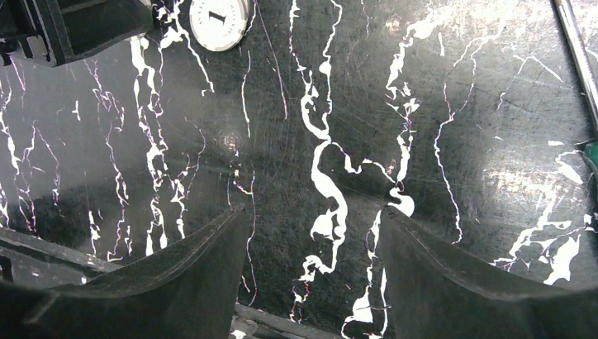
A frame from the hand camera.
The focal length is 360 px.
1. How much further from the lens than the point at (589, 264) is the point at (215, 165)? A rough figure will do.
8 centimeters.
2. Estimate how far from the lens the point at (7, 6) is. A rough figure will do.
16 centimeters.
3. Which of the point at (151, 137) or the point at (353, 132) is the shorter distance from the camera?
The point at (353, 132).
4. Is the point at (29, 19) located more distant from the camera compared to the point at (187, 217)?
No.
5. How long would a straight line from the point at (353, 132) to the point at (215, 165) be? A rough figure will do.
10 centimeters.
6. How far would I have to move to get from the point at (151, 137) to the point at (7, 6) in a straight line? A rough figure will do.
12 centimeters.
